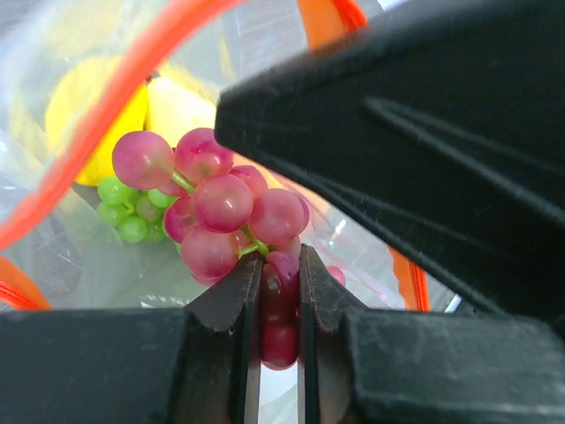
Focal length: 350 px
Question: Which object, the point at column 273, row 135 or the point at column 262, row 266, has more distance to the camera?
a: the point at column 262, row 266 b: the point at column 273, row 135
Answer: a

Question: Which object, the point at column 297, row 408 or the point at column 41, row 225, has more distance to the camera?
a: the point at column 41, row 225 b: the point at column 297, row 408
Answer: b

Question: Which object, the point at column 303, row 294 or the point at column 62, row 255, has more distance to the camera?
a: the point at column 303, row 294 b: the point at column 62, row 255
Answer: b

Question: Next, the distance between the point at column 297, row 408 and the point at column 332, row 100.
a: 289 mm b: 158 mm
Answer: a

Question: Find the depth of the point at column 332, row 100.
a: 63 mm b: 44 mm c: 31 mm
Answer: a

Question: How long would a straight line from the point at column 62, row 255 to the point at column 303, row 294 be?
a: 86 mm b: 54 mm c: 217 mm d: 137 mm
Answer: c

